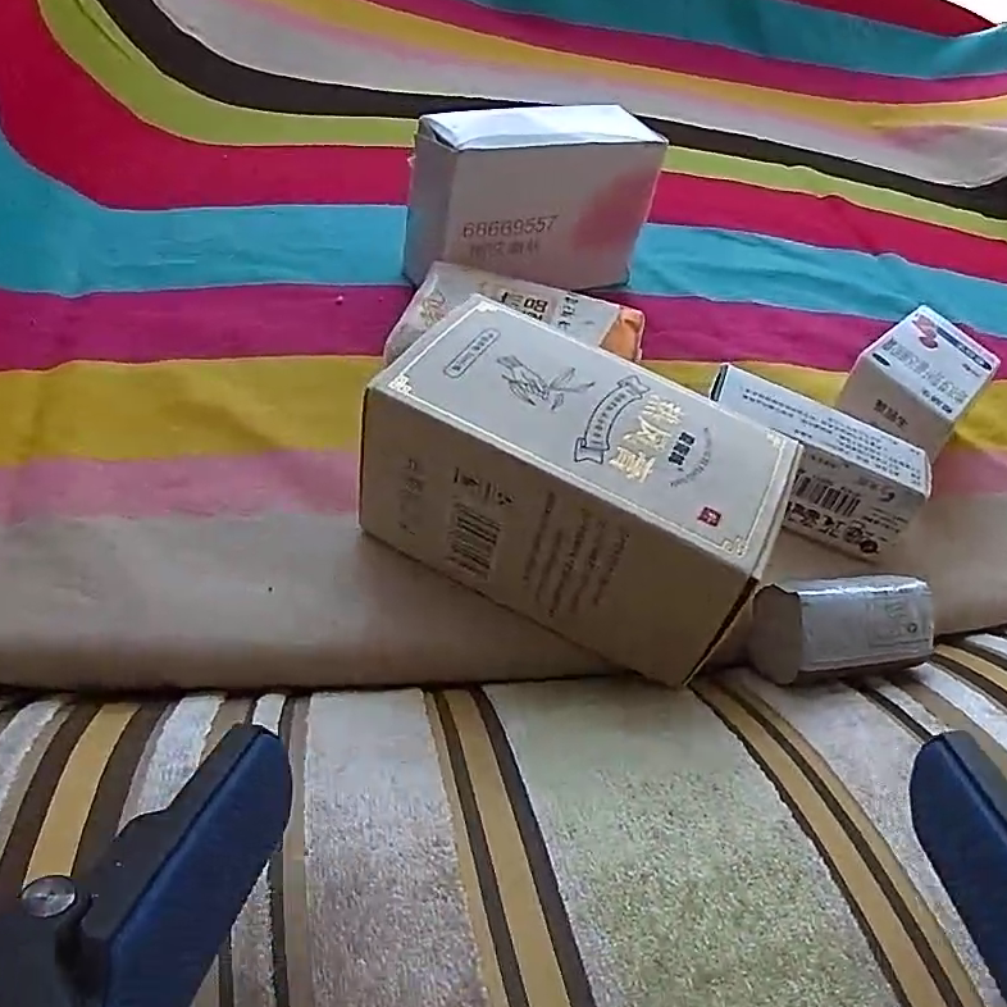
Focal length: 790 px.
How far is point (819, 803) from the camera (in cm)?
15.1
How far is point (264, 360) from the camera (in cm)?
23.8
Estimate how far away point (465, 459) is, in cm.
17.2
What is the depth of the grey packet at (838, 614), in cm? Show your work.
True size ≈ 2.5 cm
Endpoints: (836, 578), (842, 675)
Apparent size = √((842 - 836)² + (675 - 578)²) = 97 px
Depth = focal length × true size / apparent size = 790 × 2.5 / 97 = 20.4 cm
